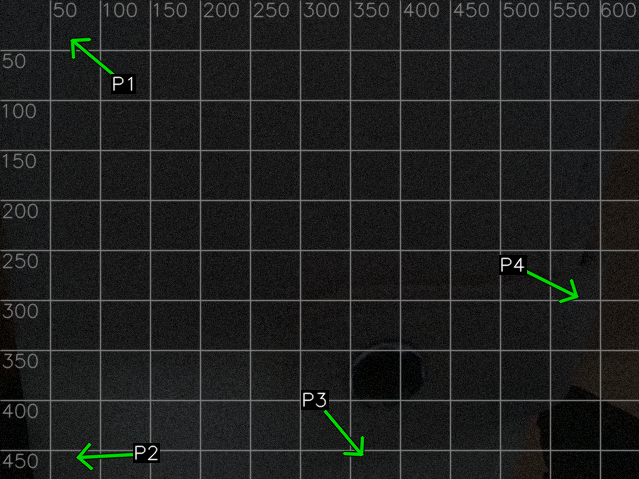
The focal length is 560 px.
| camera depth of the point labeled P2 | 7.3 centimeters |
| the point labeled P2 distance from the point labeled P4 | 6.7 centimeters |
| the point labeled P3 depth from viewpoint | 7.5 centimeters |
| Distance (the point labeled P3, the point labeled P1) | 6.1 centimeters |
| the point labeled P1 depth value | 4.9 centimeters |
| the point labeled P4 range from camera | 6.8 centimeters |
